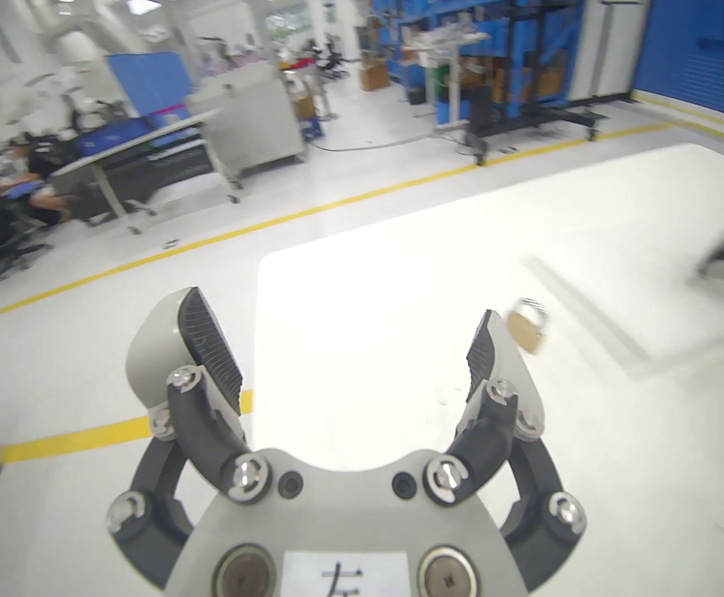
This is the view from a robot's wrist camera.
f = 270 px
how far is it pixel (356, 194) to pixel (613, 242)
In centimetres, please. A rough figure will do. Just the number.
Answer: 208
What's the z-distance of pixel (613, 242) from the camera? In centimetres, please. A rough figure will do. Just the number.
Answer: 37
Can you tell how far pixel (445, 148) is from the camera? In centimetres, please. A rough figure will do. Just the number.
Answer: 252
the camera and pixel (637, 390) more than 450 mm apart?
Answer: No.
